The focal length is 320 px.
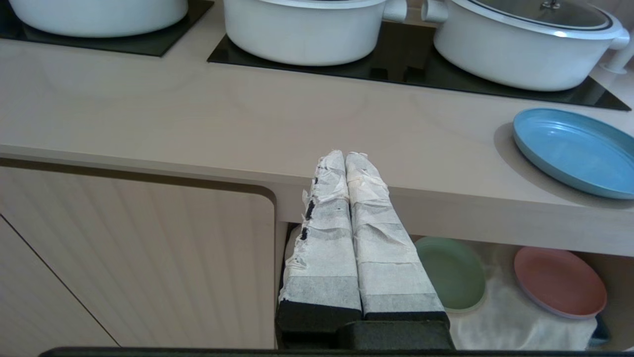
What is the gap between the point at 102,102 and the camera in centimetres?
46.1

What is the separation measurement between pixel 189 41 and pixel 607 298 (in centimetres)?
107.5

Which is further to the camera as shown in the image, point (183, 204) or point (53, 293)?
point (53, 293)

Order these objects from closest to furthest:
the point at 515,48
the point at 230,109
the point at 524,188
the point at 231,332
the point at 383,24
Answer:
the point at 524,188 → the point at 230,109 → the point at 515,48 → the point at 231,332 → the point at 383,24

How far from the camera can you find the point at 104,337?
77.2 centimetres

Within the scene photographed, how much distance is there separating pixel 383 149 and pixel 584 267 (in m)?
0.729

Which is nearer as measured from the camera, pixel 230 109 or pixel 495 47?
pixel 230 109

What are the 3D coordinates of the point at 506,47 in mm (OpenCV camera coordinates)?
(336, -240, 580)

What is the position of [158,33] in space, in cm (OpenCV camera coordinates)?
(-31.7, -29.4, 64.1)

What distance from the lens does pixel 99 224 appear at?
467 millimetres

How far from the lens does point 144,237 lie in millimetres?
482

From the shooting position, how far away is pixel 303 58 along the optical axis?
0.581 metres

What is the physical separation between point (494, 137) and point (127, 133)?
1.726 feet

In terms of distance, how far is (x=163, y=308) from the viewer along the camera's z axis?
646 millimetres

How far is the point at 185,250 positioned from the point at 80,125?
22.3 centimetres

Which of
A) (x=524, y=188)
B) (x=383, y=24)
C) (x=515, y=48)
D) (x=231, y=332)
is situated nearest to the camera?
(x=524, y=188)

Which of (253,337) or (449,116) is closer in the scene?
(449,116)

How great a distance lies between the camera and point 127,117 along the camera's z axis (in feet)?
1.445

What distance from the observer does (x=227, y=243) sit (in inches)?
19.07

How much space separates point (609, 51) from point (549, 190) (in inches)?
25.59

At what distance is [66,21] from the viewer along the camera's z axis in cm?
56.4

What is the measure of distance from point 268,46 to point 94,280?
0.525m

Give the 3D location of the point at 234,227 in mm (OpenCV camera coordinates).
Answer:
(-119, 63, 458)
